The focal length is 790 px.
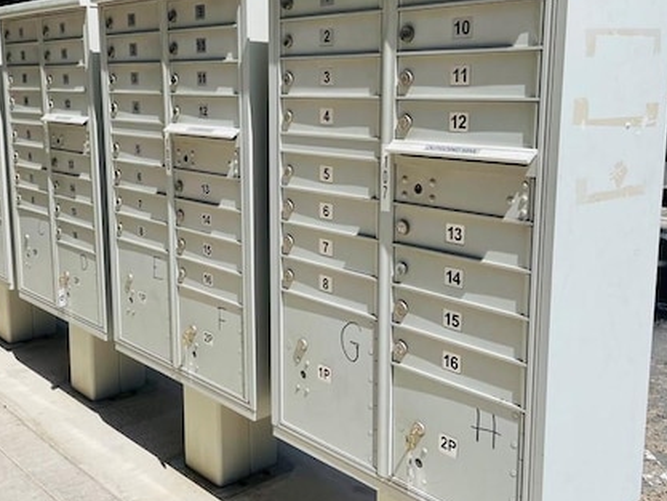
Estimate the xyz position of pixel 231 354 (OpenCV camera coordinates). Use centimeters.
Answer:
(-44, 44, 338)

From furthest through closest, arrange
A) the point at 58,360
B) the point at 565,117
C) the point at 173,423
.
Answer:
the point at 58,360 → the point at 173,423 → the point at 565,117

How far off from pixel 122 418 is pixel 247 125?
2.17 metres

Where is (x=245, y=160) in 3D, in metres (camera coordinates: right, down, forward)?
(-0.35, -0.36, 3.13)

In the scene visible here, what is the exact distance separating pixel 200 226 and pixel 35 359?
2.59 meters

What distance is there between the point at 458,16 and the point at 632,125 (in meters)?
0.63

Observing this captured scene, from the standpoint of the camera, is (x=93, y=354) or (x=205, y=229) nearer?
(x=205, y=229)

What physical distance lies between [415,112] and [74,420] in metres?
2.95

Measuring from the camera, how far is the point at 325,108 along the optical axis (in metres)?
2.77

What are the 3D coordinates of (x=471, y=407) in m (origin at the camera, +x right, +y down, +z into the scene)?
(0.42, 0.48, 2.50)

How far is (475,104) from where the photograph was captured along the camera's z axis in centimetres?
233

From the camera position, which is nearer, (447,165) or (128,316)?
(447,165)

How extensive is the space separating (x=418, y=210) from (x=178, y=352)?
1.63 meters

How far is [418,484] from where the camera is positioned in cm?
268

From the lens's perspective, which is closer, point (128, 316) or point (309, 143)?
point (309, 143)

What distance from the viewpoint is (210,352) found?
3.49 metres

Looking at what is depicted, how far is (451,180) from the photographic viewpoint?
2429 mm

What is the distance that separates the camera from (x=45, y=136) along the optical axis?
174 inches

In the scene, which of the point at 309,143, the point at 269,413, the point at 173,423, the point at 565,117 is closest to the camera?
the point at 565,117

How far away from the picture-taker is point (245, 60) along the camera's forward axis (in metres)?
3.04

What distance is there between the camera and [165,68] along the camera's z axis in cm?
341

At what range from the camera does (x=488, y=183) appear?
2344 mm

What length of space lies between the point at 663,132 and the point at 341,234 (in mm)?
1082
